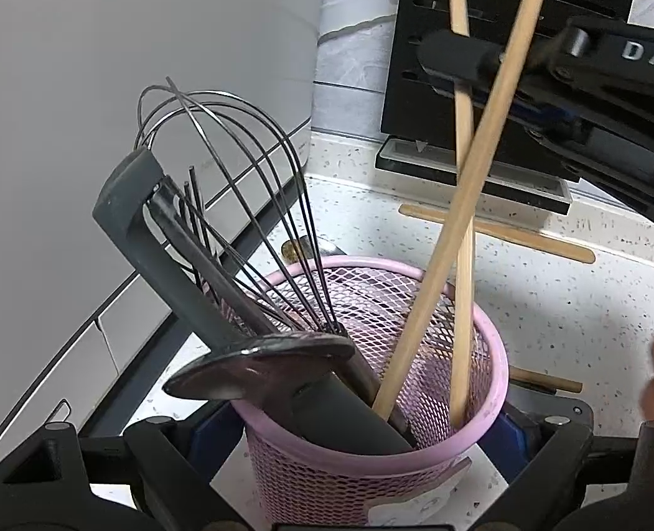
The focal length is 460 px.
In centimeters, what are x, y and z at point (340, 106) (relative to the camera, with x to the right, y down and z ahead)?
(1.1, -14.3, 40.1)

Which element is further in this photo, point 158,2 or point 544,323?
point 544,323

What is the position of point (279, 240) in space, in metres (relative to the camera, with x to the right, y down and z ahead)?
(-0.036, -0.019, 0.349)

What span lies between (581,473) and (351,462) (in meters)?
0.053

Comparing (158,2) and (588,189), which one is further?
(588,189)

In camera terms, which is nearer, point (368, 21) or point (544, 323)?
point (544, 323)

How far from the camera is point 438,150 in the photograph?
14.61 inches

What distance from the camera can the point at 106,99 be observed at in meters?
0.154

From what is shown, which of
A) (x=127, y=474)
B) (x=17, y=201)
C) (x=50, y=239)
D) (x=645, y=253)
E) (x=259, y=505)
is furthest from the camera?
(x=645, y=253)

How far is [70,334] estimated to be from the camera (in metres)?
0.168

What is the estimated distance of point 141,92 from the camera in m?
0.173

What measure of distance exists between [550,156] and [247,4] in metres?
0.235

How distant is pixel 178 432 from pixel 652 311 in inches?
14.29

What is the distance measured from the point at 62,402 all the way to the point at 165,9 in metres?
0.170

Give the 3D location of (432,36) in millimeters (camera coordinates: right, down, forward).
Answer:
(36, -81, 147)

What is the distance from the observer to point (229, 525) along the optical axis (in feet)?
0.205

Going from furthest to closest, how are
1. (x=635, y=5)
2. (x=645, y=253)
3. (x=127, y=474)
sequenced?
(x=645, y=253)
(x=635, y=5)
(x=127, y=474)

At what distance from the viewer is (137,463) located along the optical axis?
0.081 meters

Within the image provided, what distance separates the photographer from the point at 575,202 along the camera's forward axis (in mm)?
365

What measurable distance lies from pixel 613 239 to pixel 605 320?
11.0cm

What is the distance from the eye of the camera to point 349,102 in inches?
15.58

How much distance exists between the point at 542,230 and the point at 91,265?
0.362 m

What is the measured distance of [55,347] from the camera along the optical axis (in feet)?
0.526
